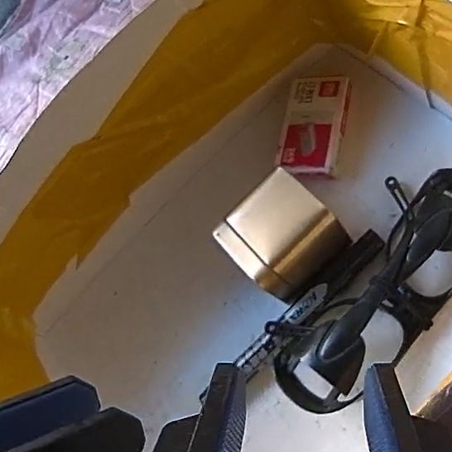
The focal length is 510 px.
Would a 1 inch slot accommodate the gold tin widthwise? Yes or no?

no

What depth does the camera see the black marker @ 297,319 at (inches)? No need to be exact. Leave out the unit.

11

